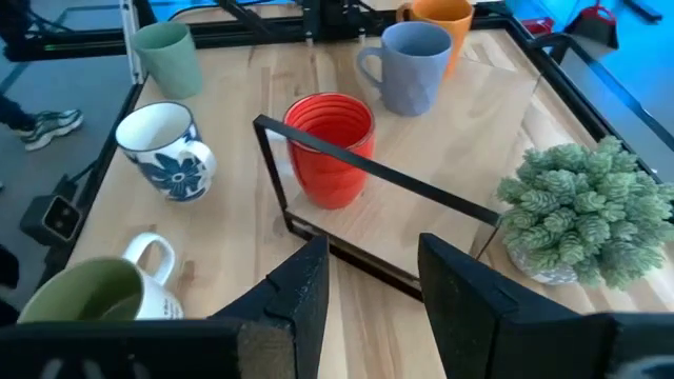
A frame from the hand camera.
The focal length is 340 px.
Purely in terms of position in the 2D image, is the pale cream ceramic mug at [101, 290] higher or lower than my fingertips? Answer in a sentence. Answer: The pale cream ceramic mug at [101, 290] is lower in the 2D image.
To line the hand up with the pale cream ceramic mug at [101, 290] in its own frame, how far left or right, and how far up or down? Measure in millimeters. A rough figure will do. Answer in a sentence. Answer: The in-plane displacement from the gripper axis to the pale cream ceramic mug at [101, 290] amounts to 245 millimeters left and 150 millimeters down.
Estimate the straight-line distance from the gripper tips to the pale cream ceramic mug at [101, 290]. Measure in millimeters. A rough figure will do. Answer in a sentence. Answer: The pale cream ceramic mug at [101, 290] sits 337 millimeters from the gripper's fingertips.
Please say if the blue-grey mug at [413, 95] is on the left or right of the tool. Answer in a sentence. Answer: Horizontally, the blue-grey mug at [413, 95] is offset from the gripper to the right.
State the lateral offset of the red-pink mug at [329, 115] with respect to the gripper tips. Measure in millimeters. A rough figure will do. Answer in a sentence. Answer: The lateral move that lines the hand up with the red-pink mug at [329, 115] is 26 millimeters left.
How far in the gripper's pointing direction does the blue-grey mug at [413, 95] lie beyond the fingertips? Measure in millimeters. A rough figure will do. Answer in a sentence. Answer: In the pointing direction, the distance still to close between the jaws and the blue-grey mug at [413, 95] is 366 millimeters.
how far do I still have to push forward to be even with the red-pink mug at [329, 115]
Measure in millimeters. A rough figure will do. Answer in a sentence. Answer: Measured along the approach axis, the fingertips are short of the red-pink mug at [329, 115] by 262 millimeters.
